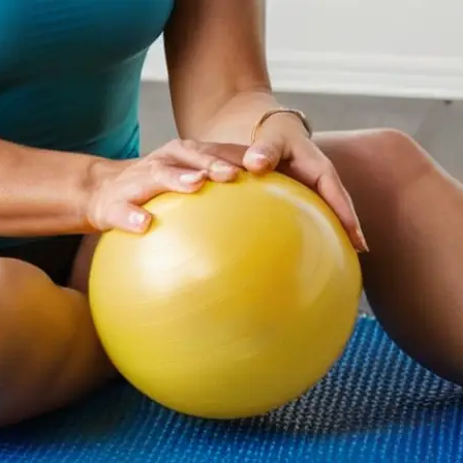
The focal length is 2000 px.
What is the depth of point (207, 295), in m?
1.700
